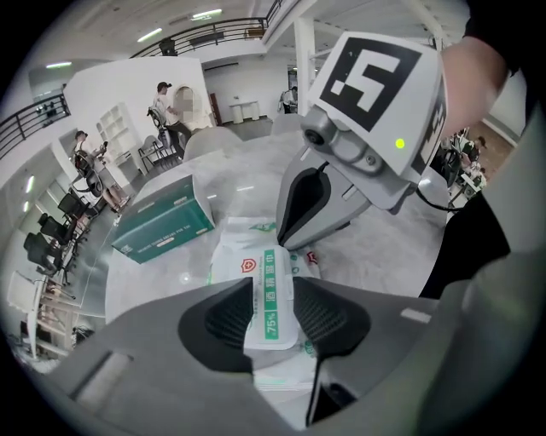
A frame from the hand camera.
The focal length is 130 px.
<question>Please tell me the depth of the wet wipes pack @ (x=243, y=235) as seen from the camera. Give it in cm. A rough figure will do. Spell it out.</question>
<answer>Sixteen centimetres.</answer>
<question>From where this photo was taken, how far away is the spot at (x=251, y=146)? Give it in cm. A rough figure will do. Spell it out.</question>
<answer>Forty-seven centimetres.</answer>
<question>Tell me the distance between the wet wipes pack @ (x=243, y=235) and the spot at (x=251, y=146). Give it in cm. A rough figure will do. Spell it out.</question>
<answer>Forty-four centimetres.</answer>
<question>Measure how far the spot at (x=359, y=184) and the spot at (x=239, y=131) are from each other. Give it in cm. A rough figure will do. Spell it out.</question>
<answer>Four hundred thirty-two centimetres.</answer>
